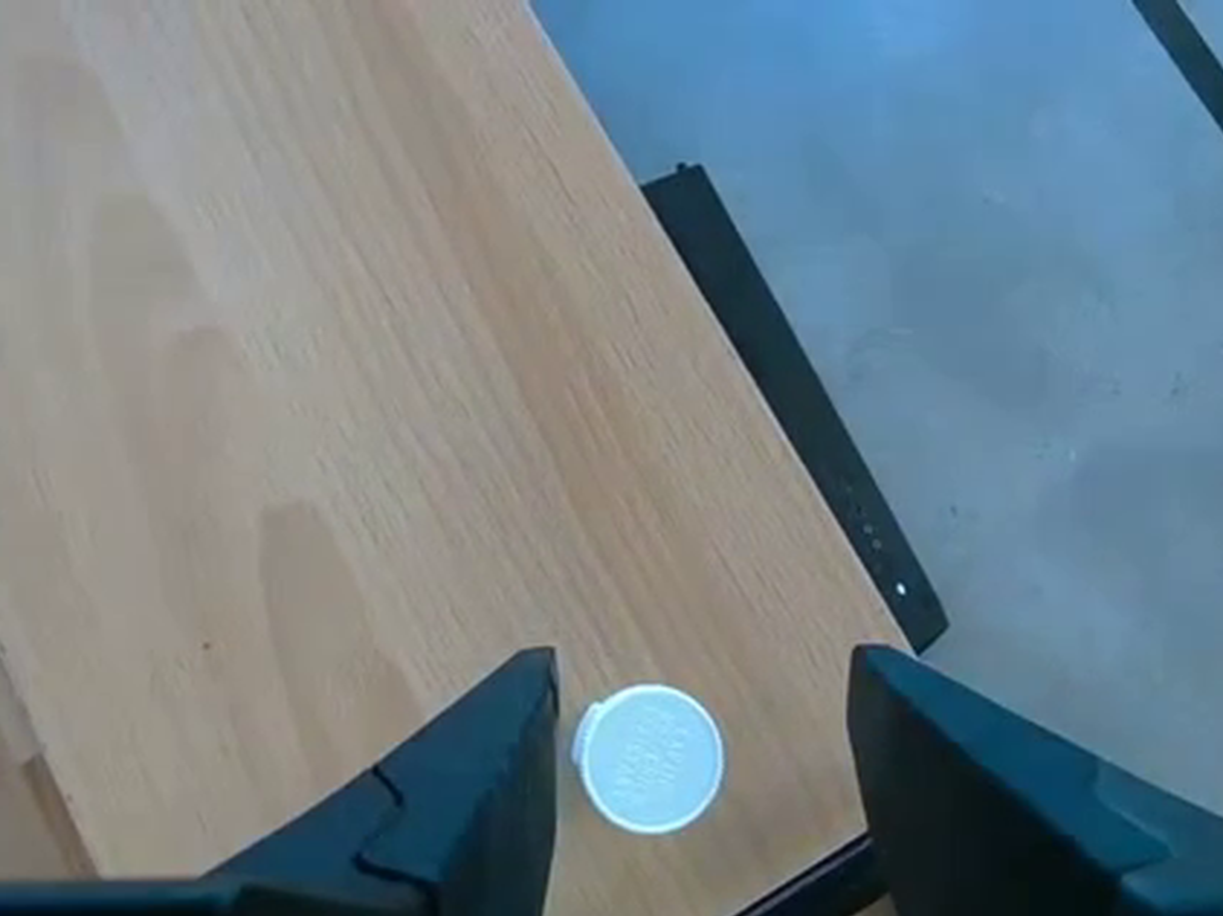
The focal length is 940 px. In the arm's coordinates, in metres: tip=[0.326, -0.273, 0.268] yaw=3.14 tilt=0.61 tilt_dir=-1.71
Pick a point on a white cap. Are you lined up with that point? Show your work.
White cap: pixel (647, 740)
Going straight down, the gripper lands at: (656, 709)
Error right in the picture ≈ -0.002 m
Error up in the picture ≈ -0.005 m
Picture right, in the arm's axes = (cos(yaw), sin(yaw)) = (cos(3.14), sin(3.14)) = (-1.000, 0.002)
Picture up, in the arm's axes = (-sin(yaw), cos(yaw)) = (-0.002, -1.000)
Move = error right * picture right + error up * picture up = -0.002 * (-1.000, 0.002) + (-0.005) * (-0.002, -1.000) = (0.002, 0.005) m
Target = tip + move = (0.326, -0.273) + (0.002, 0.005) = (0.328, -0.268) m
Length of the move = sqrt(0.002^2 + 0.005^2) = 0.005 m
Lined up (within 0.02 m)? 0.005 < 0.02, so yes
